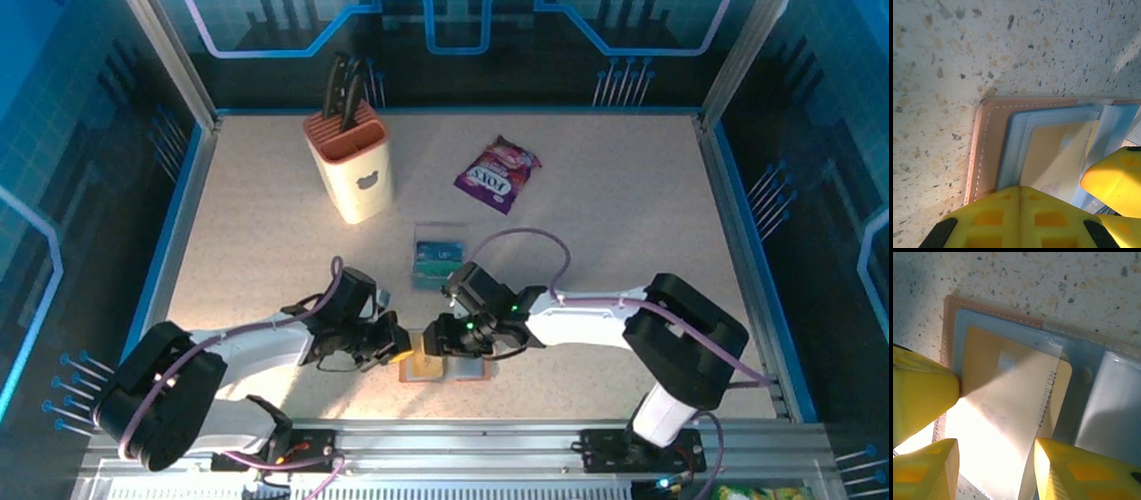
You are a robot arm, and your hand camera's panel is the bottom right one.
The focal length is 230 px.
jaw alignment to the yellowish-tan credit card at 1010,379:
right: 0.6 centimetres, up: 2.1 centimetres
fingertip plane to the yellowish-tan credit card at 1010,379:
1.9 centimetres
